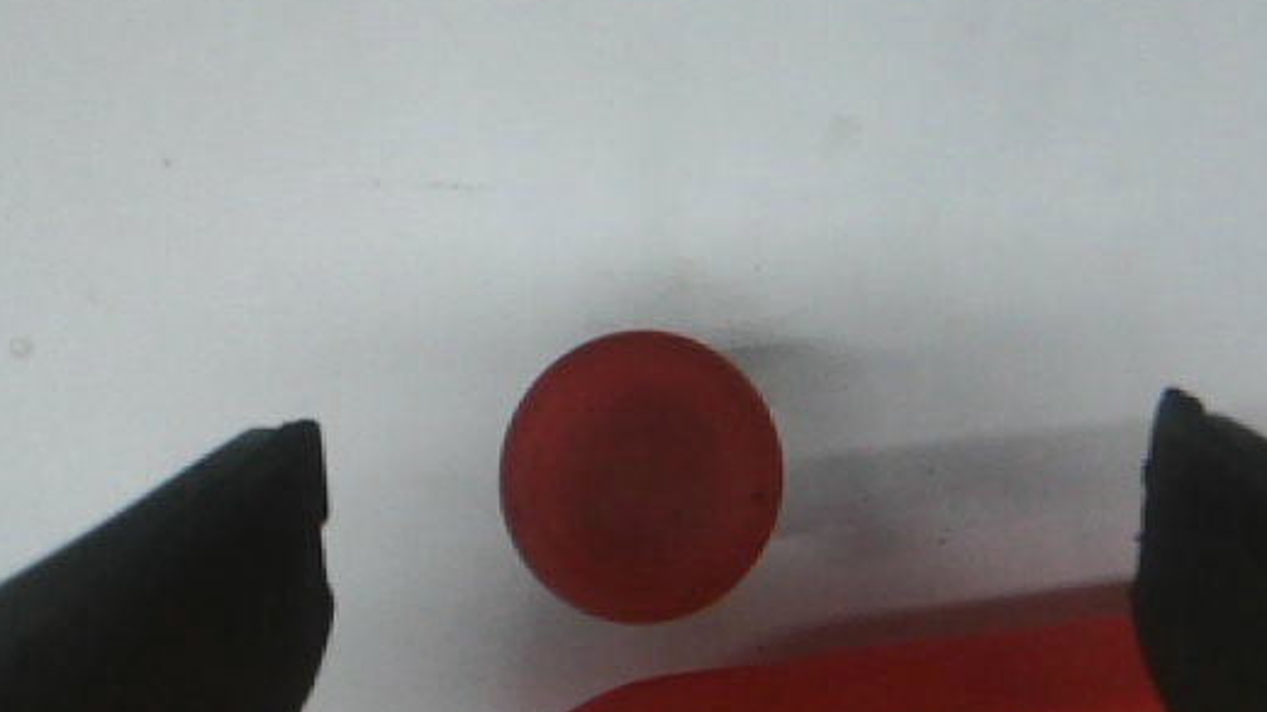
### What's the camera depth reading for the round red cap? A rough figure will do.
Around 6 inches.

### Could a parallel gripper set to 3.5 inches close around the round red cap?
yep

